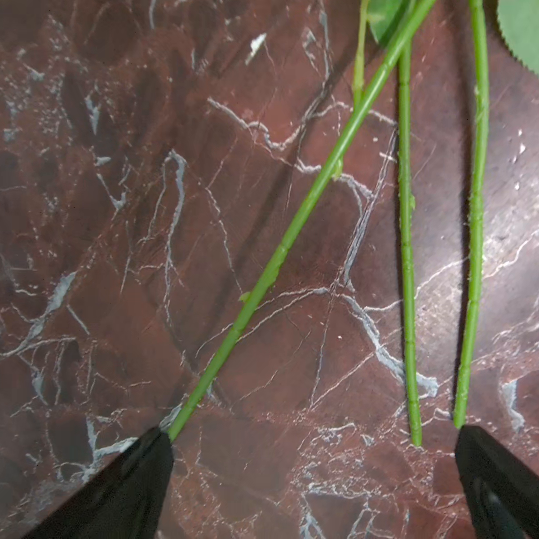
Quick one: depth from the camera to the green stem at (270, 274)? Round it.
7 in
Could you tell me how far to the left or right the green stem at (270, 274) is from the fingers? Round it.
Left by 1 in
